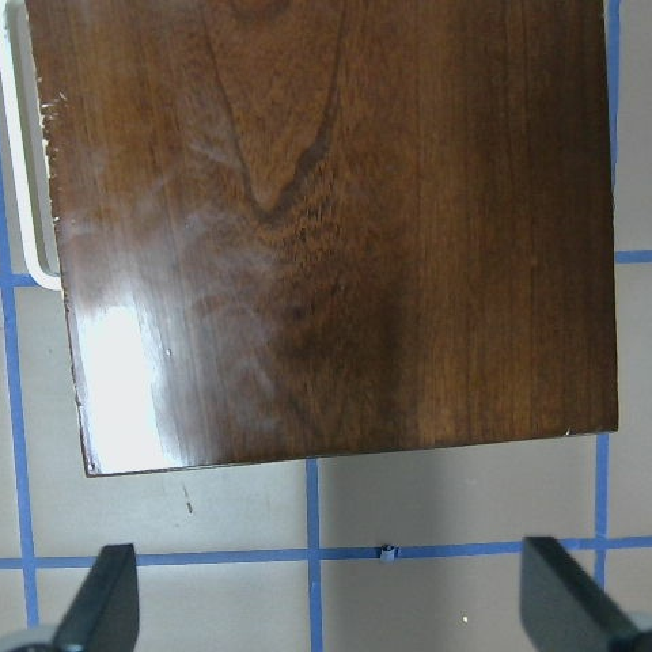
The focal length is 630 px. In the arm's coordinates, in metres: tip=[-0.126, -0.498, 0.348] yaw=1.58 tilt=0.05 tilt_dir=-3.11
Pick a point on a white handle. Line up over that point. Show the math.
White handle: at (21, 162)
Where the gripper would land: (304, 430)
Offset right in the picture ≈ -0.150 m
Offset up in the picture ≈ 0.139 m
Picture right, in the arm's axes = (cos(yaw), sin(yaw)) = (cos(1.58), sin(1.58)) = (-0.009, 1.000)
Picture up, in the arm's axes = (-sin(yaw), cos(yaw)) = (-1.000, -0.009)
Move = offset right × picture right + offset up × picture up = -0.150 × (-0.009, 1.000) + 0.139 × (-1.000, -0.009) = (-0.138, -0.151) m
New position = tip + move = (-0.126, -0.498) + (-0.138, -0.151) = (-0.264, -0.649) m
Distance to move = √((-0.138)² + (-0.151)²) = 0.205 m
Already lined up (within 0.02 m)? 0.205 ≥ 0.02, so no
